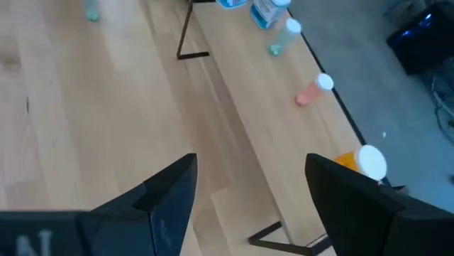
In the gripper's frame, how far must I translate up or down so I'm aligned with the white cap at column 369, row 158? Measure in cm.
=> 8.7 centimeters down
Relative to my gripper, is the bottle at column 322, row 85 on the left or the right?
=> right
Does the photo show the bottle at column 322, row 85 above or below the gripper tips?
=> above
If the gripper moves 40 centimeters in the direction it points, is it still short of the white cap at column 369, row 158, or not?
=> no
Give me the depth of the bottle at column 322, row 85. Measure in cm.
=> 32.2 centimeters
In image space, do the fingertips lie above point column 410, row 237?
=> yes
